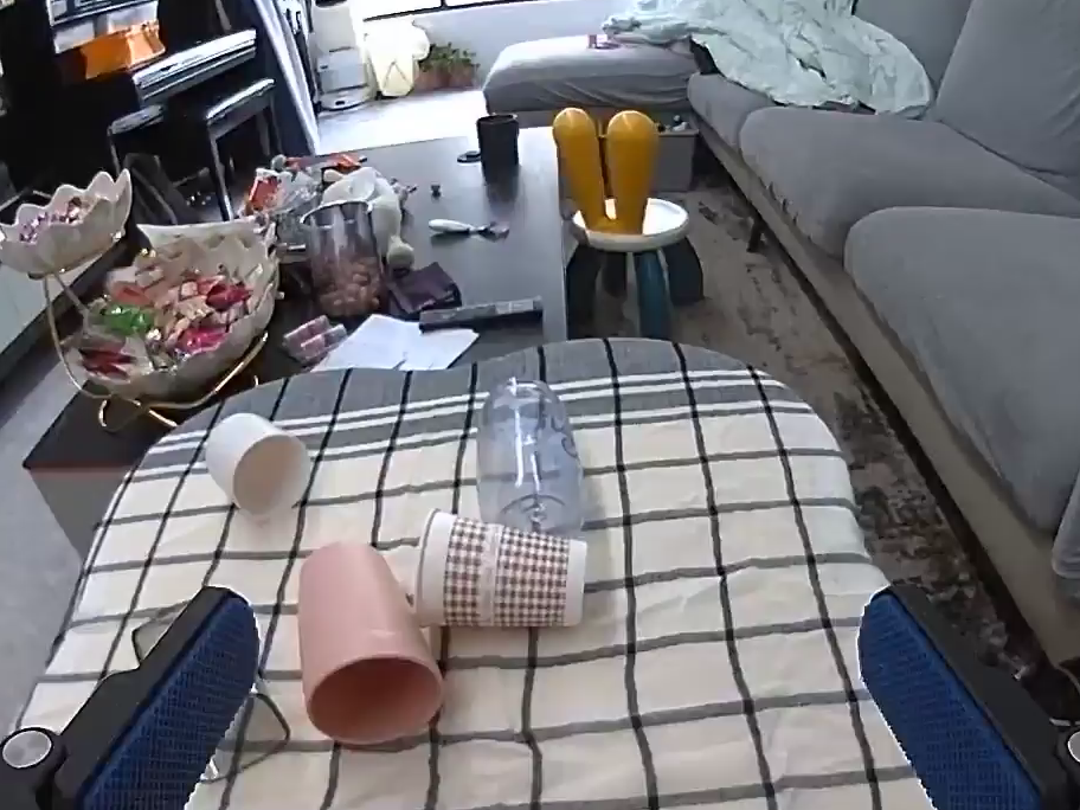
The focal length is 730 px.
Which is closer to the camera if you compare the brown-checked paper cup @ (477, 572) and the white cup @ (261, 465)? Answer: The brown-checked paper cup.
Before I go further, how long is the brown-checked paper cup @ (477, 572)? Answer: About 0.092 meters.
how wide would u say the brown-checked paper cup @ (477, 572) is Answer: About 0.057 meters.
what's the real distance the brown-checked paper cup @ (477, 572) to the pink cup @ (372, 685) Answer: About 0.088 meters.
distance camera the pink cup @ (372, 685) Answer: About 0.370 meters.
